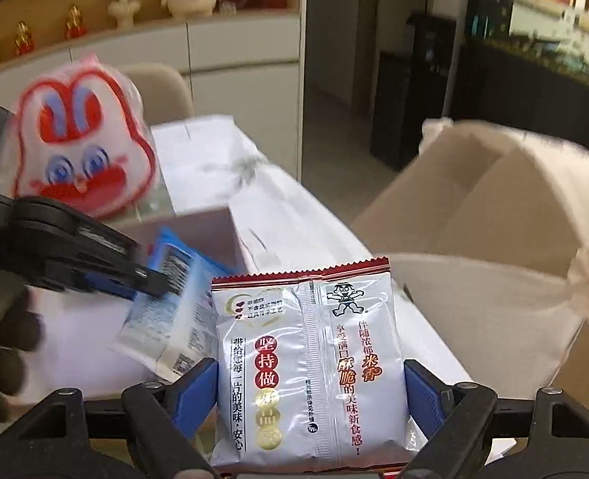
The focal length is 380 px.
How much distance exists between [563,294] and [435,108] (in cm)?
203.7

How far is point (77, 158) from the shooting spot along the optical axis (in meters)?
0.411

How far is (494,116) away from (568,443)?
2.147 m

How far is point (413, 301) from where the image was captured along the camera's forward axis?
1.230ft

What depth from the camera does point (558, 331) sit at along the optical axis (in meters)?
0.321

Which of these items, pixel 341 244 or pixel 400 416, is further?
pixel 341 244

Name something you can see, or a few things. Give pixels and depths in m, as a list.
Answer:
- silver packet [309,365]: 0.125 m

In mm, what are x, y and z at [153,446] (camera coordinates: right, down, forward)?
(-27, 38, 61)

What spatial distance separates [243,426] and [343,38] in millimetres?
3269

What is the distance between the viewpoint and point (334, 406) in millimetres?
114

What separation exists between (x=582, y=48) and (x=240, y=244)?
1.925 metres

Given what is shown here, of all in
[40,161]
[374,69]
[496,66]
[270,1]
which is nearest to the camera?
[40,161]

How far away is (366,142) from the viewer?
8.536 feet

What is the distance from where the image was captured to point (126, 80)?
16.89 inches

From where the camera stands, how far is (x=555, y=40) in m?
1.414

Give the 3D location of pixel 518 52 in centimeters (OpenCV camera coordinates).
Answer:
(109.0, -95.6, 152.0)

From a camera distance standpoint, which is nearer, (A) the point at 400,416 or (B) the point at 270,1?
(A) the point at 400,416

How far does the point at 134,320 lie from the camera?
9.97 inches
